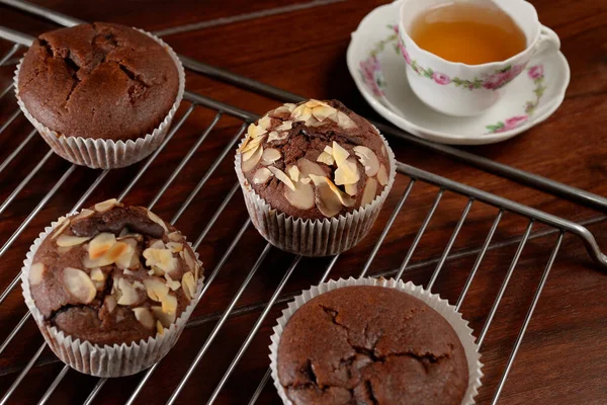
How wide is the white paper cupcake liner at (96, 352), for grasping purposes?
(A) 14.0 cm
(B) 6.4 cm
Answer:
B
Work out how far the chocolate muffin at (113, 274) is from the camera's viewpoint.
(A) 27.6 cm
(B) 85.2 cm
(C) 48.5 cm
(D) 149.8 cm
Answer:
C
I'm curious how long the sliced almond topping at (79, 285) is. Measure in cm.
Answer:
1.6 cm.
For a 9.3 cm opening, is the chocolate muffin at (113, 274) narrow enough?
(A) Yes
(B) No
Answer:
A
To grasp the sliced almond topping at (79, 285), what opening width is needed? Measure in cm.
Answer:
0.9 cm.
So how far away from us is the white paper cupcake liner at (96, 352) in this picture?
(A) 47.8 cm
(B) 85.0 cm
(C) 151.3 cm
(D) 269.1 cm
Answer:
A
